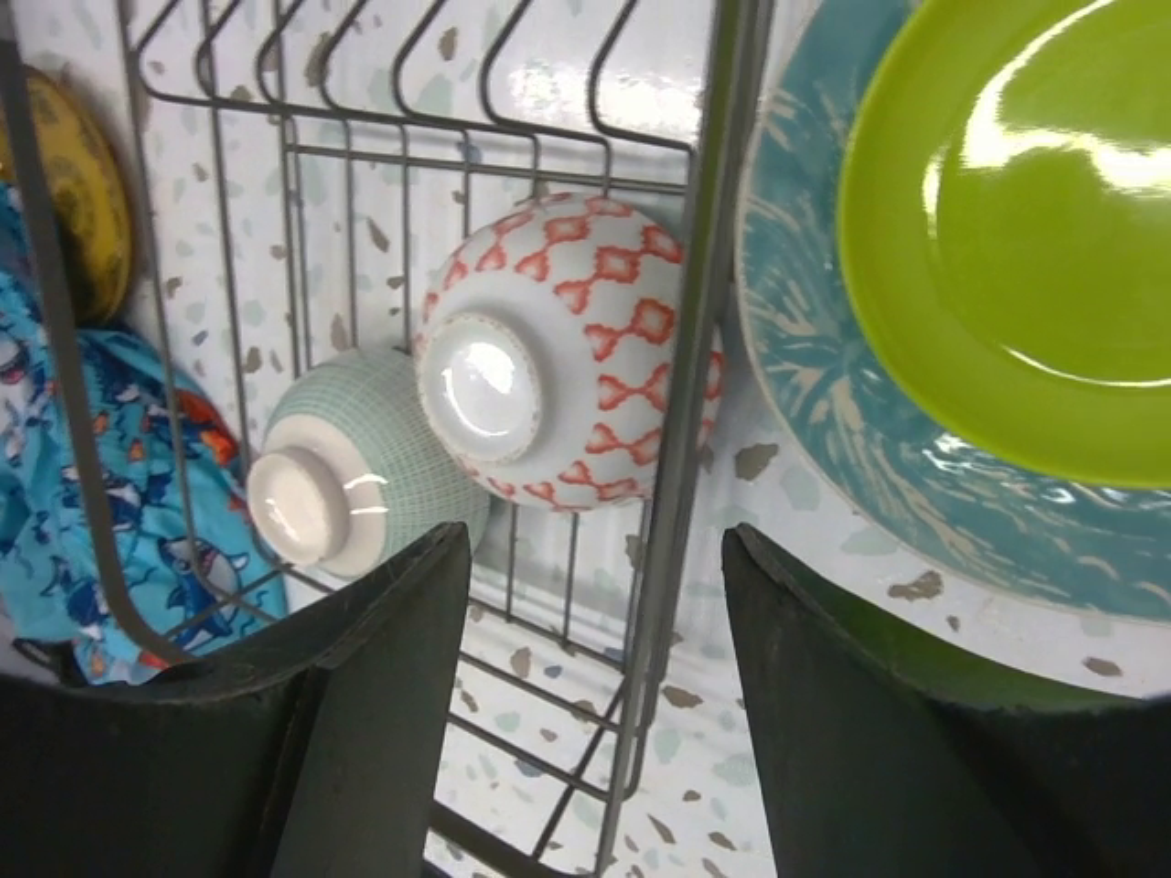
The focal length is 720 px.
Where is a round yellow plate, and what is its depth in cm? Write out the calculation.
Position in the image: (92, 202)
Opposite edges: (65, 91), (114, 313)
Size in the image = sqrt((114 - 65)**2 + (313 - 91)**2) = 227 px
Real size ~ 12.3 cm
Distance = focal length * real size / size in the image = 720 * 12.3 / 227 = 39.0 cm
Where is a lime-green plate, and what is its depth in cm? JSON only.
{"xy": [1007, 192], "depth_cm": 20.1}
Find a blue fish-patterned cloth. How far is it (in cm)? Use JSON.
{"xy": [50, 589], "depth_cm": 47.7}
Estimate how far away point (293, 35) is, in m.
0.322
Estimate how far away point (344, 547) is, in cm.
29.1
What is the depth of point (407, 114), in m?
0.301
